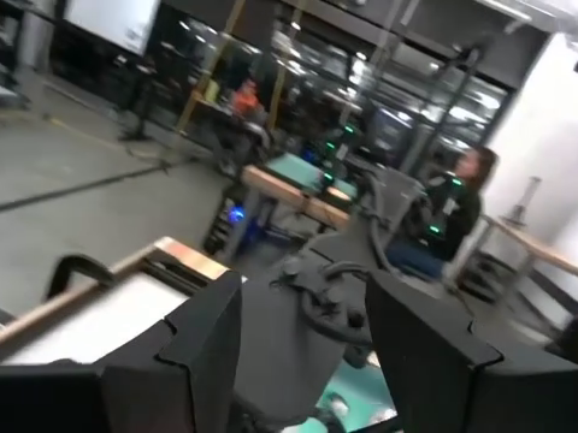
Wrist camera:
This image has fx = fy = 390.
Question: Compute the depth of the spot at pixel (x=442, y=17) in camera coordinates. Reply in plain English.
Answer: Roughly 458 cm.

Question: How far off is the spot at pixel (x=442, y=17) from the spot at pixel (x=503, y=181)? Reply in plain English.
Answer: ~205 cm

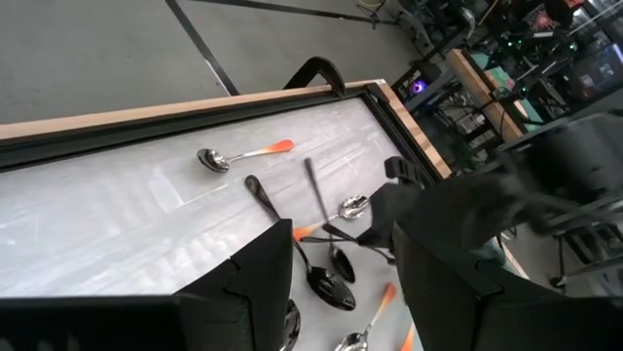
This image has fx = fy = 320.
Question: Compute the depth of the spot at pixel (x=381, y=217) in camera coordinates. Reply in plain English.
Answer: Roughly 33 cm.

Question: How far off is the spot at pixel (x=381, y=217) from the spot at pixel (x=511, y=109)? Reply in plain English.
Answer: ~184 cm

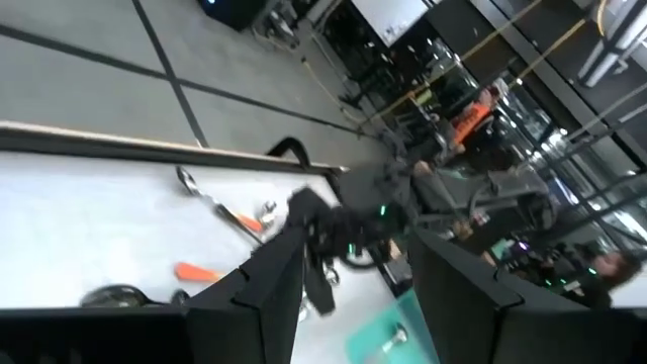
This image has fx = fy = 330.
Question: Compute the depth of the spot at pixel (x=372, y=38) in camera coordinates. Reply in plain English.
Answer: Roughly 503 cm.

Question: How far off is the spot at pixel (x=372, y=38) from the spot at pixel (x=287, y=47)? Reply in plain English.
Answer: ~152 cm

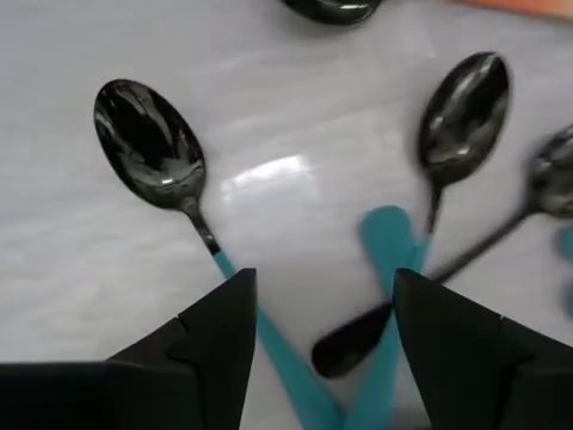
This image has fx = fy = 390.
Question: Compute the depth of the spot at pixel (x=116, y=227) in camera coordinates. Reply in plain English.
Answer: Roughly 17 cm.

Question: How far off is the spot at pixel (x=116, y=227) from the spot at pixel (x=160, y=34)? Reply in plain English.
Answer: ~9 cm

